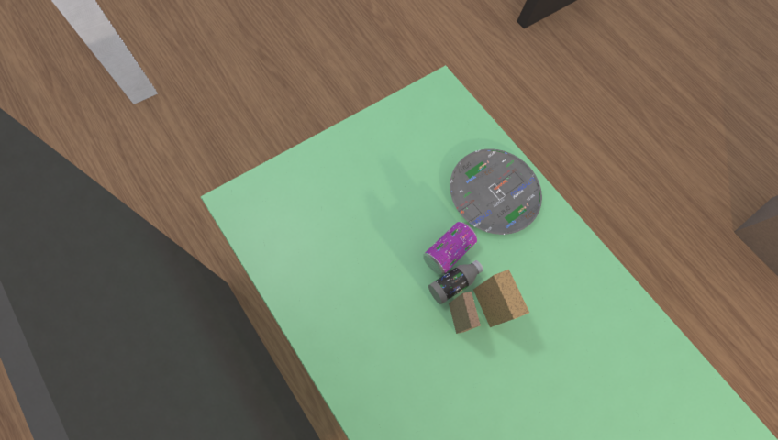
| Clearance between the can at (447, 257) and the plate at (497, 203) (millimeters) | 26 millimeters |
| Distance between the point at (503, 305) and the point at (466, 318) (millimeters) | 78 millimeters |
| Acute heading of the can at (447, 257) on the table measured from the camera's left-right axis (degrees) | 44° |
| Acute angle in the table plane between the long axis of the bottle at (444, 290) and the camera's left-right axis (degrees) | 33° |
